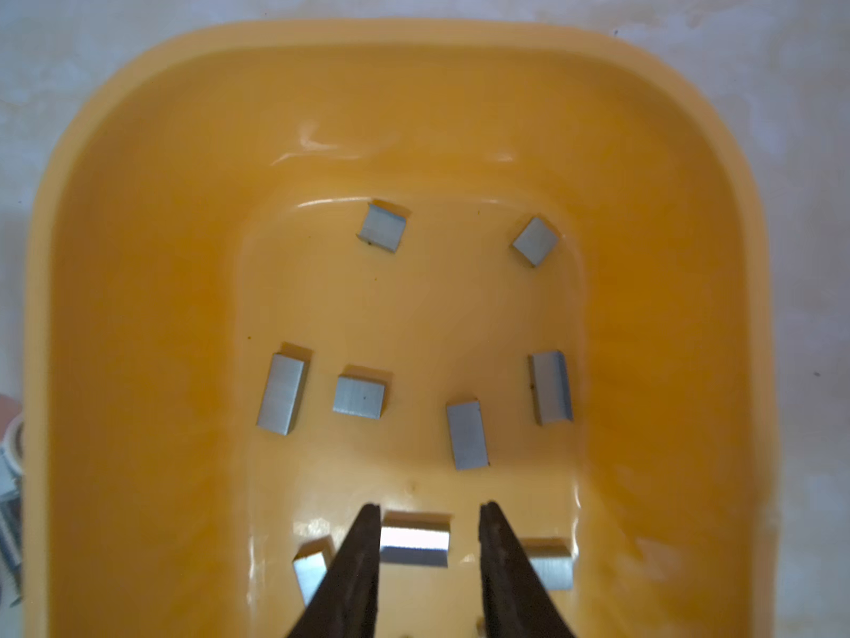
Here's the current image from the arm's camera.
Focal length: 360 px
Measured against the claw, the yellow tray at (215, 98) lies left.
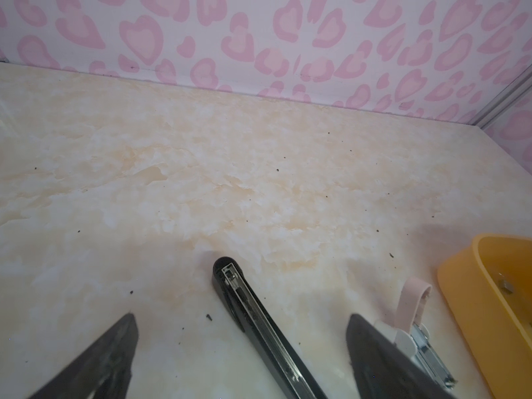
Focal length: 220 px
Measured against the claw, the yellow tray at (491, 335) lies right.
